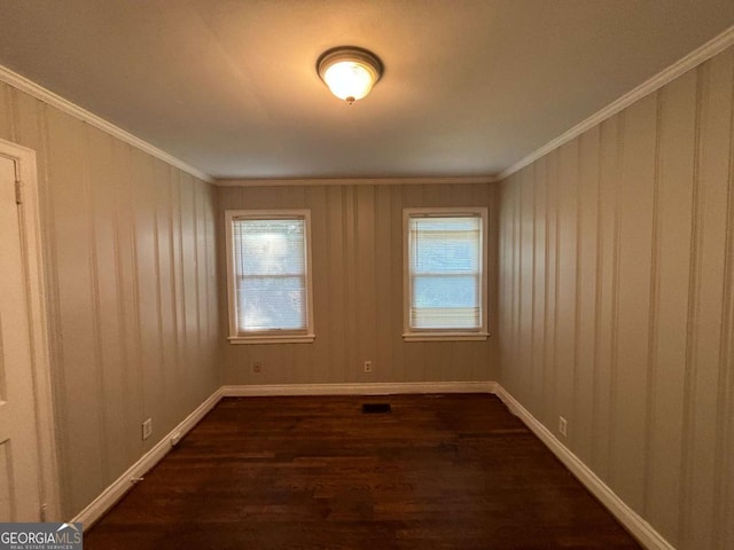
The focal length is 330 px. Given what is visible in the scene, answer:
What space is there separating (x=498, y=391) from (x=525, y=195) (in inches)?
85.2

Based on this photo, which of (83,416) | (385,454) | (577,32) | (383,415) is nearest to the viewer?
(577,32)

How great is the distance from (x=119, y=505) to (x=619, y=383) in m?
3.20

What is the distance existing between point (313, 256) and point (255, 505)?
2354 mm

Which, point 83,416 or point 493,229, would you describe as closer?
point 83,416

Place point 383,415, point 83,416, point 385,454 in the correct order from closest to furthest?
point 83,416 → point 385,454 → point 383,415

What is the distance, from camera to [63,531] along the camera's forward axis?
5.51 ft

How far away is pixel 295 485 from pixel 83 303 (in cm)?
177

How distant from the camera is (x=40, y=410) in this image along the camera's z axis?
1637 millimetres

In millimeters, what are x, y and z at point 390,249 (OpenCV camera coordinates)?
(268, -294, 3725)

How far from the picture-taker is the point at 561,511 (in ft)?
6.57

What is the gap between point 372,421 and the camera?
317cm

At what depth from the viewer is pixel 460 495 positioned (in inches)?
84.7

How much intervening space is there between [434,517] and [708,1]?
2.68m

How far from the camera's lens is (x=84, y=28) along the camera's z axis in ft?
4.08

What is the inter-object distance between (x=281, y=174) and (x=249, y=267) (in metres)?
1.11

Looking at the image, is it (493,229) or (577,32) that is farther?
(493,229)

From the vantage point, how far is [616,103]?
188 centimetres

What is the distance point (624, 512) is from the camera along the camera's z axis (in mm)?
1883

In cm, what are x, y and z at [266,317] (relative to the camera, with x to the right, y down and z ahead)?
(-116, 50, 378)

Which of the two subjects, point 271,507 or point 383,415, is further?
point 383,415

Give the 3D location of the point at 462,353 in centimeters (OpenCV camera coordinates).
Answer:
(111, 91, 379)

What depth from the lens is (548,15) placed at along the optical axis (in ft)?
3.99
